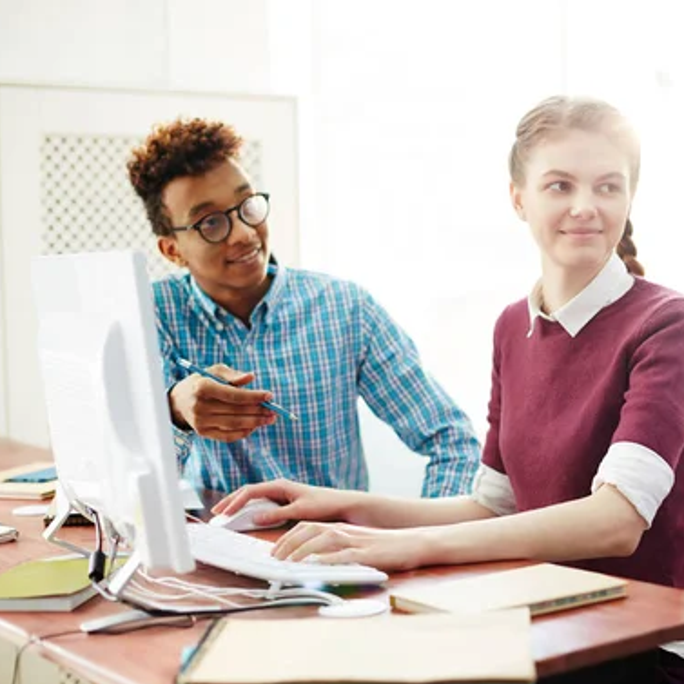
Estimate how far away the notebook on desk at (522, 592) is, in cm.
143.2
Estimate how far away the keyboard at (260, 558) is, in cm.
154.3
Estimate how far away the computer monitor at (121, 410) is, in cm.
135.2
